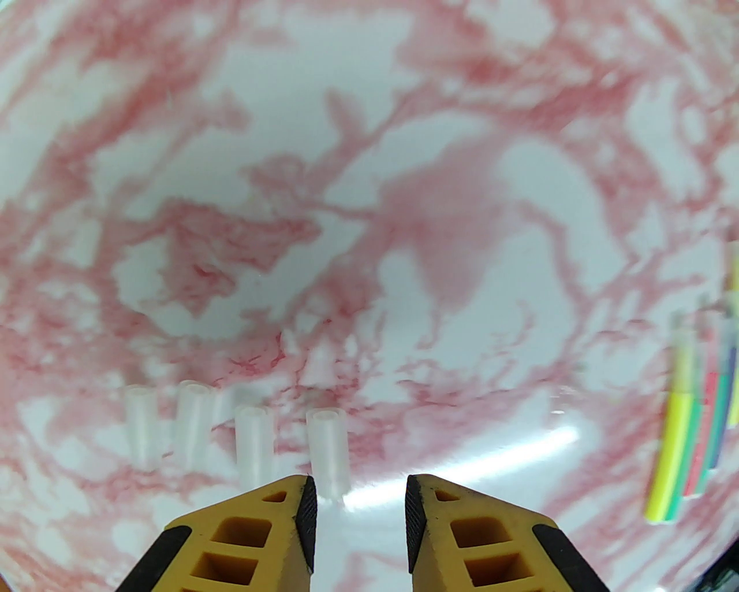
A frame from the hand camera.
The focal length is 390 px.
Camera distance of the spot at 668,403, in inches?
6.3 in
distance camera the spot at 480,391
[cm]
15.4 cm
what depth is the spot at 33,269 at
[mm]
139 mm
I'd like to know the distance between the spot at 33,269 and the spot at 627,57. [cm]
33.9 cm
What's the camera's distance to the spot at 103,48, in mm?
131 mm
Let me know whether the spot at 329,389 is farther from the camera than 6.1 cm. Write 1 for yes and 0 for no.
1
